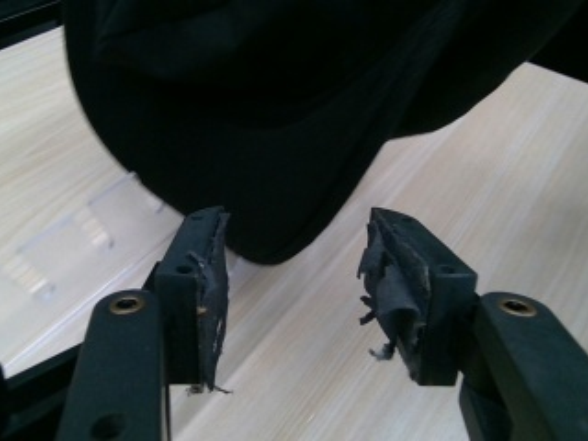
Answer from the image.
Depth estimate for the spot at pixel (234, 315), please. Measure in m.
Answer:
0.238 m.
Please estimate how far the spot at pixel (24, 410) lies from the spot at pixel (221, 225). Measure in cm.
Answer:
5.8 cm.
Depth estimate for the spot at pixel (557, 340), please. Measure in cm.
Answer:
6.4 cm.
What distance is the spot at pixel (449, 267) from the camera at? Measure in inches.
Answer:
3.1 in.
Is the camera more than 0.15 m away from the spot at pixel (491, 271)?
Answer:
Yes.
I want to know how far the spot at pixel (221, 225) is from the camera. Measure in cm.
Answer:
10.3 cm.
